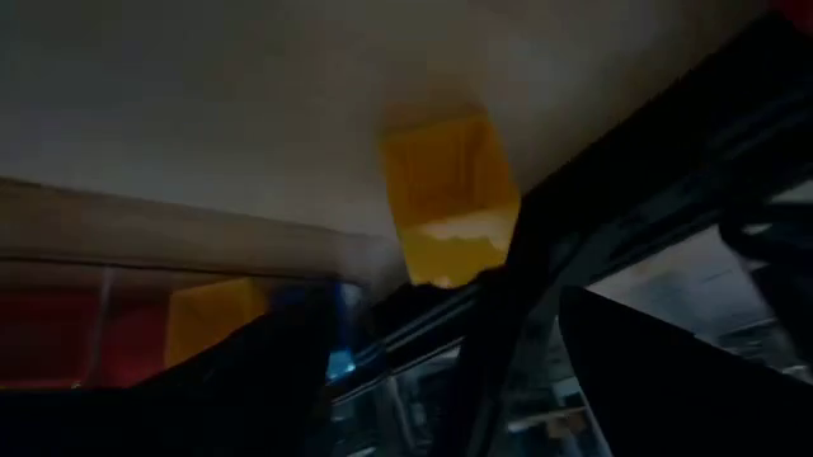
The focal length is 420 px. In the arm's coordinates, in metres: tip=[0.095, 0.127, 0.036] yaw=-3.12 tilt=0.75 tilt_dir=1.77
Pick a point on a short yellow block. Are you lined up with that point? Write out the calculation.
Short yellow block: pixel (451, 191)
Spot straight below the gripper: (440, 255)
Error right in the picture ≈ 0.003 m
Error up in the picture ≈ 0.016 m
Picture right, in the arm's axes = (cos(yaw), sin(yaw)) = (cos(-3.12), sin(-3.12)) = (-1.000, -0.022)
Picture up, in the arm's axes = (-sin(yaw), cos(yaw)) = (0.022, -1.000)
Move = error right · picture right + error up · picture up = 0.003 · (-1.000, -0.022) + 0.016 · (0.022, -1.000) = (-0.003, -0.016) m
New position = tip + move = (0.095, 0.127) + (-0.003, -0.016) = (0.092, 0.111) m
Length of the move = √((-0.003)² + (-0.016)²) = 0.016 m
Lined up (within 0.02 m)? 0.016 < 0.02, so yes
